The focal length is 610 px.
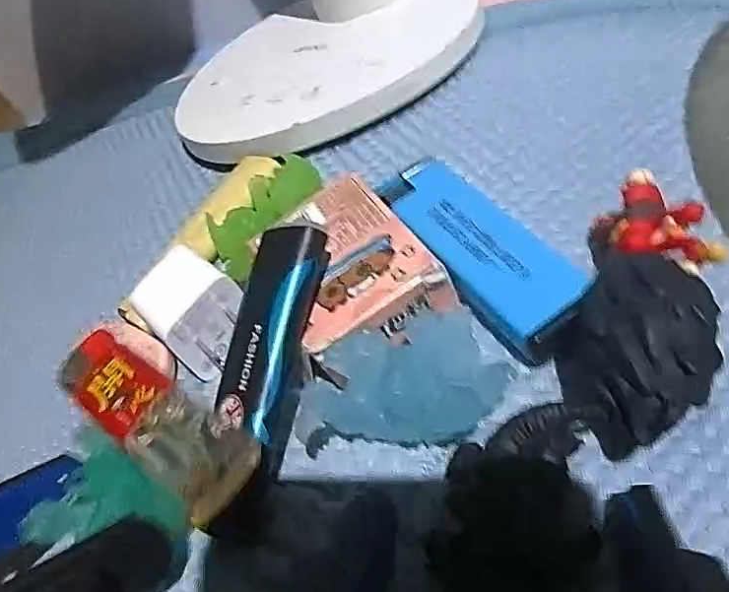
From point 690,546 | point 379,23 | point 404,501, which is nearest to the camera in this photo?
point 690,546

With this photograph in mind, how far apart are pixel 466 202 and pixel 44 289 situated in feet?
0.694

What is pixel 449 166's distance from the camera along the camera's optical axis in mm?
203

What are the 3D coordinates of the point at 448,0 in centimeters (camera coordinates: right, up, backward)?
(3.3, 14.0, -26.0)

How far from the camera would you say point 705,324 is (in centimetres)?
10.6

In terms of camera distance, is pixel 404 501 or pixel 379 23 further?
pixel 379 23

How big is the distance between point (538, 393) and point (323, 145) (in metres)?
0.145

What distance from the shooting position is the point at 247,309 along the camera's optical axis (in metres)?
0.154

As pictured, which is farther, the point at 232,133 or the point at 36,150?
the point at 36,150

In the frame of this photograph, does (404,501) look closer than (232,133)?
Yes

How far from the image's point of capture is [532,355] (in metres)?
0.140

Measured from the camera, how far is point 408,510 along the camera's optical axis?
0.133 meters

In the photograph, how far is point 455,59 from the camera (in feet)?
0.773

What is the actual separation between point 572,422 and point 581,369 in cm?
1.2

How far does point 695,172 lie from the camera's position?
6.38 inches

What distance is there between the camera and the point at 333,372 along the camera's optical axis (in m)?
0.147

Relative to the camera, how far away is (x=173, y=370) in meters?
0.189

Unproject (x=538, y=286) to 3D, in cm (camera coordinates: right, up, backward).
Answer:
(4.2, 0.3, -14.4)

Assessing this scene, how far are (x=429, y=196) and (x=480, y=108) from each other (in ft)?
0.204

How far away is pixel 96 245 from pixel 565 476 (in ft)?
0.783

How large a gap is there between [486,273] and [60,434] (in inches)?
6.36

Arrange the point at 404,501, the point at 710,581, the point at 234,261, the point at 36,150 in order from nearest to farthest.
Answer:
the point at 710,581, the point at 404,501, the point at 234,261, the point at 36,150

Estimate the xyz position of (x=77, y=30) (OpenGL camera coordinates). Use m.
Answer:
(-0.243, 0.213, -0.420)
